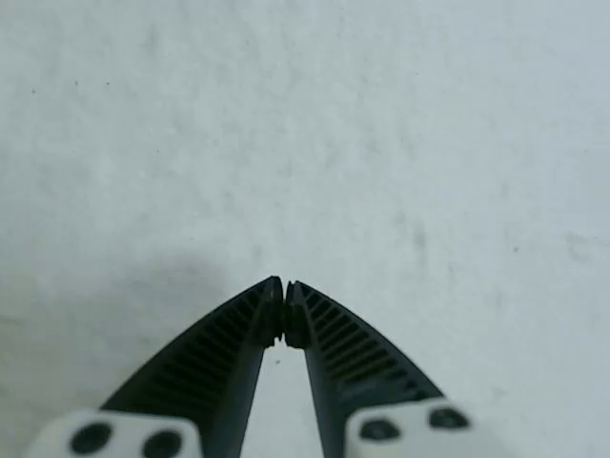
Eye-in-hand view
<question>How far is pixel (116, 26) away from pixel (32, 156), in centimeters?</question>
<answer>About 6.2 cm.</answer>
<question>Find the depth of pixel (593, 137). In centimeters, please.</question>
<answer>Pixel (593, 137) sits about 23.8 cm away.</answer>
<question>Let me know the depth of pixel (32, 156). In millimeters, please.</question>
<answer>The camera is 155 mm from pixel (32, 156).</answer>
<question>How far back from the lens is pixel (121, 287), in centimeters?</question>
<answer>The depth is 15.4 cm.</answer>
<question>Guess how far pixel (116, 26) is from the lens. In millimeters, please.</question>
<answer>Maybe 174 mm.</answer>
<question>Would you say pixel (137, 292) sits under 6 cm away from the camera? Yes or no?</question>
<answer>No.</answer>
